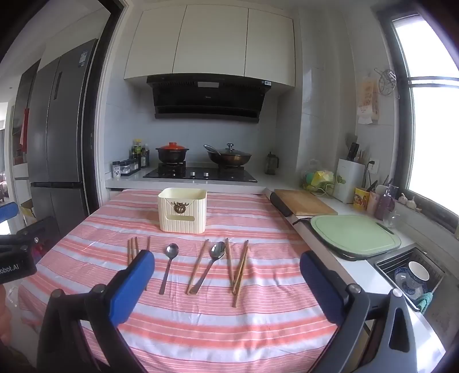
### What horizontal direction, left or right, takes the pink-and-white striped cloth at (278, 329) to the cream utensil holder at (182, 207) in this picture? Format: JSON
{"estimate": "left"}

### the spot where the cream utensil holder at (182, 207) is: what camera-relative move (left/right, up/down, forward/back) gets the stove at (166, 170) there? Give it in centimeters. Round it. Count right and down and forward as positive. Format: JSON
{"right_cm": 29, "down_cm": 23, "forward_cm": -65}

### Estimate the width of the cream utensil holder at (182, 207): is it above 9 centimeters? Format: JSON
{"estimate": true}

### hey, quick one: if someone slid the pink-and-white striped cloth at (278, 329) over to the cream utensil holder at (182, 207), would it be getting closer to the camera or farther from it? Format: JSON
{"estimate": "farther"}

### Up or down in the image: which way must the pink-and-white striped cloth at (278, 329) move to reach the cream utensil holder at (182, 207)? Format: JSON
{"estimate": "up"}

